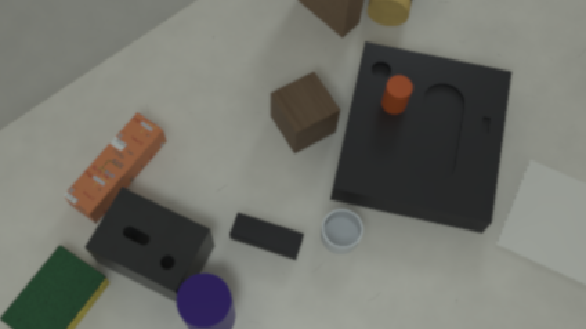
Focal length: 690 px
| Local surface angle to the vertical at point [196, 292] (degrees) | 90° |
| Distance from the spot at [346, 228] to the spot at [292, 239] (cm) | 5.8 centimeters |
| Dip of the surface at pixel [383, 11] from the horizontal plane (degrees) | 90° |
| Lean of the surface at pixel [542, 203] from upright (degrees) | 90° |
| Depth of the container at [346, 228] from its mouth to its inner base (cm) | 1.9 centimeters |
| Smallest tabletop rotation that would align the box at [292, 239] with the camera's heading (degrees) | 76° |
